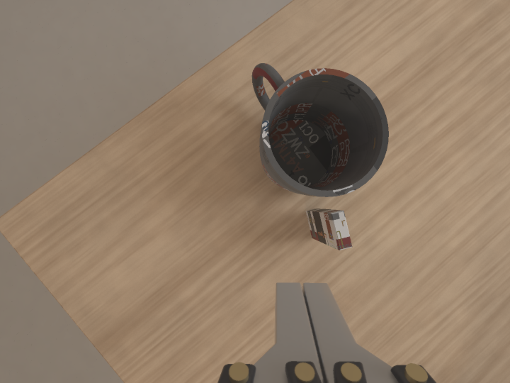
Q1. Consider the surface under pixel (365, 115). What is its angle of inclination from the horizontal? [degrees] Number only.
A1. 87

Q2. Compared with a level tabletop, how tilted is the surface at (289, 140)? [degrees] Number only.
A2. 0

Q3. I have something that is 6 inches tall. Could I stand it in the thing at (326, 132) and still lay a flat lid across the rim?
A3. No.

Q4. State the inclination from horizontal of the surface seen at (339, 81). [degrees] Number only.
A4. 88

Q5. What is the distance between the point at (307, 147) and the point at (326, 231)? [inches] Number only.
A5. 4

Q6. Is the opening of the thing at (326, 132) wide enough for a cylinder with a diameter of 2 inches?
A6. Yes.

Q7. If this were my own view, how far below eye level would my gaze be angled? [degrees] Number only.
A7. 85

